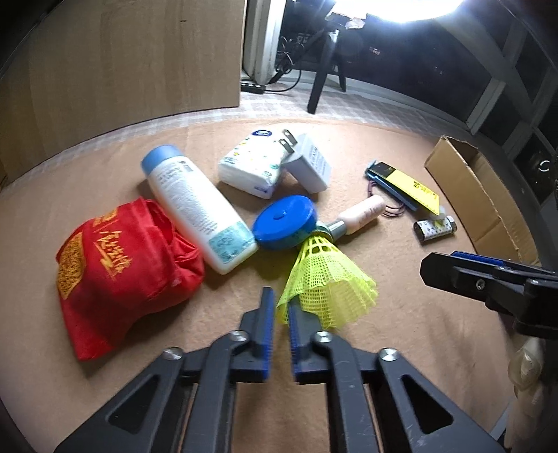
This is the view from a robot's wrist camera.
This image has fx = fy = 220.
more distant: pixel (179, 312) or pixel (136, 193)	pixel (136, 193)
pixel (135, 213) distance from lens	131 mm
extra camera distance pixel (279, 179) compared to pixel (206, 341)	56 mm
